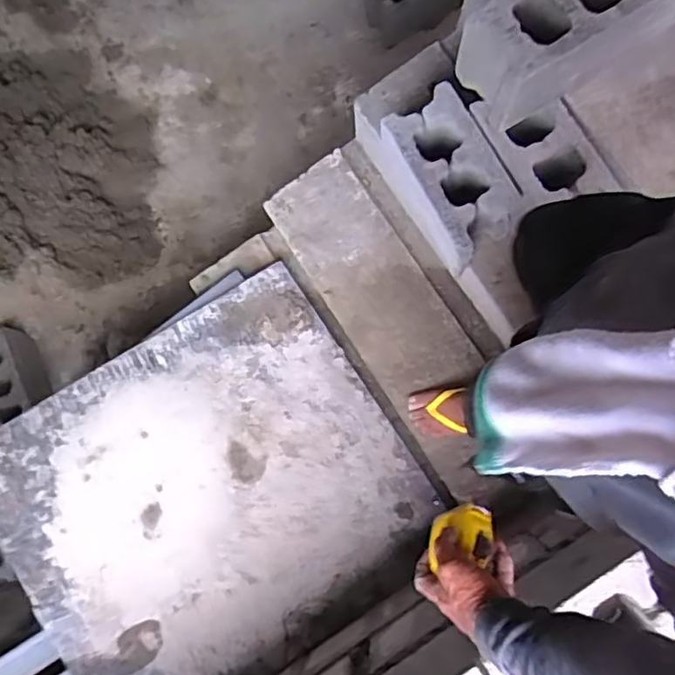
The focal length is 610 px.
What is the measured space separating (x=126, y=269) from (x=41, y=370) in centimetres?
55.5

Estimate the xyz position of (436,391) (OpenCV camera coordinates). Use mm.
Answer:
(254, 137, 1565)

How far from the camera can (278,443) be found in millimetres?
1716

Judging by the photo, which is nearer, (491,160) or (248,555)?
(491,160)

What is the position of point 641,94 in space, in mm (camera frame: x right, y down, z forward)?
(617, -493, 1228)

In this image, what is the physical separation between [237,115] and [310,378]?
5.025 ft

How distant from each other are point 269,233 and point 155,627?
3.754ft

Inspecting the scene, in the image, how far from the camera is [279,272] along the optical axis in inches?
72.09

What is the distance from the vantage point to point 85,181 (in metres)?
2.642

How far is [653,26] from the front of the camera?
1.139 m

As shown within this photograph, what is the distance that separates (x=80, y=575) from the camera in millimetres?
1609

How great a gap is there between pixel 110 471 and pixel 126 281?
1147mm

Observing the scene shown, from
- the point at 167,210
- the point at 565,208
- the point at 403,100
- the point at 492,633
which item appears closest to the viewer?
the point at 492,633

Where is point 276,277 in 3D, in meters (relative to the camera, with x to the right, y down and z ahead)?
(-0.183, -0.179, 1.822)

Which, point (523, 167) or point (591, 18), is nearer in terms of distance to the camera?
point (591, 18)

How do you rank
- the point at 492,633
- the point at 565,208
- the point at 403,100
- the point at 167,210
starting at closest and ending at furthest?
the point at 492,633, the point at 565,208, the point at 403,100, the point at 167,210

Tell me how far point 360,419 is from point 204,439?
441 mm

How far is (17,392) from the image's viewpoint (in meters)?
2.508

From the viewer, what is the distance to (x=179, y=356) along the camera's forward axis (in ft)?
5.734

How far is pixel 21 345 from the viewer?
2534mm

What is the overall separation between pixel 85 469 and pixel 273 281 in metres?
0.736

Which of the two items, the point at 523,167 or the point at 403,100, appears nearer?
the point at 523,167

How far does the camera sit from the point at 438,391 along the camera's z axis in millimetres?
1564
